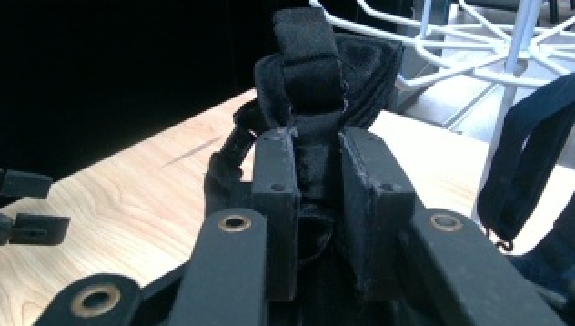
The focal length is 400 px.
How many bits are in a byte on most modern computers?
Eight

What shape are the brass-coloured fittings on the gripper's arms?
Round, like rings

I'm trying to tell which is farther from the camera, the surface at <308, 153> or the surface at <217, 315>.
the surface at <308, 153>

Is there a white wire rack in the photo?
Yes, at the top right

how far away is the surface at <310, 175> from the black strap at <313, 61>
3.1 centimeters

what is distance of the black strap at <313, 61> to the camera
10.6 centimeters

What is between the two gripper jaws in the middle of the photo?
A piece of black fabric strap

